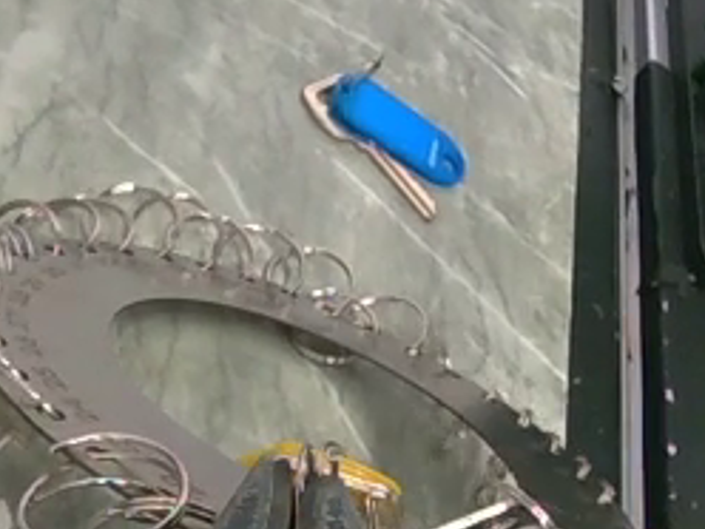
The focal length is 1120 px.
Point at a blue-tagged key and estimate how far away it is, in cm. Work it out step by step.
Pixel: (365, 109)
Opposite edges: (336, 86), (461, 180)
Apparent size = √((461 − 336)² + (180 − 86)²) = 156 px
Real size ≈ 4.8 cm
Distance = focal length × real size ÷ apparent size = 1120 × 4.8 ÷ 156 = 34.5 cm
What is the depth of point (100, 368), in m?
0.226
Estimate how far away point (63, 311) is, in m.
0.232
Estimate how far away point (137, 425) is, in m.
0.217
